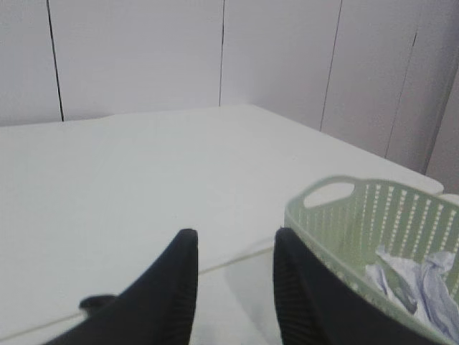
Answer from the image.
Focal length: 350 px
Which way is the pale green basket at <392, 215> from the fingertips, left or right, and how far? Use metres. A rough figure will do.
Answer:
right by 0.16 metres
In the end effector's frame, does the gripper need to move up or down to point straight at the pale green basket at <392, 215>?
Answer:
down
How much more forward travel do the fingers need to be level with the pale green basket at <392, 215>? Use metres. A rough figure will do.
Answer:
about 0.21 metres
